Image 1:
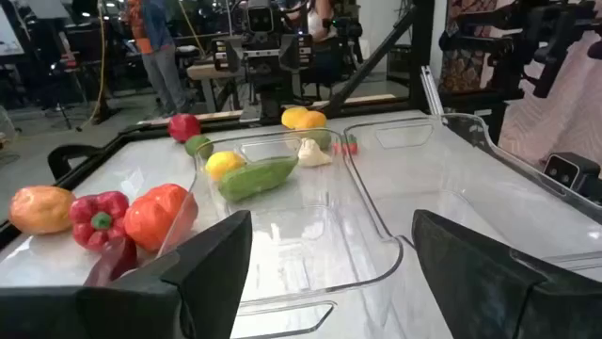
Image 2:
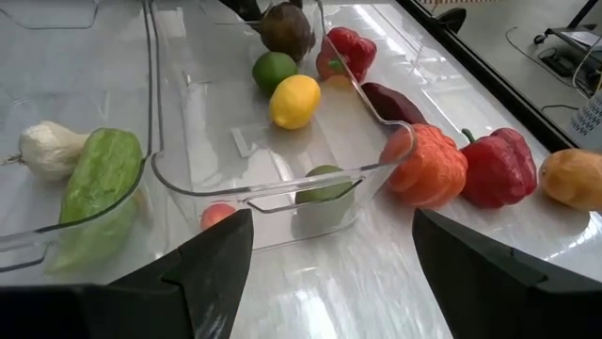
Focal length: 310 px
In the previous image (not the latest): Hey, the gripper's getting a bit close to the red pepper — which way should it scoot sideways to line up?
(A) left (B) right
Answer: A
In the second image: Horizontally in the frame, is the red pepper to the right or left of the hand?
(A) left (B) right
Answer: B
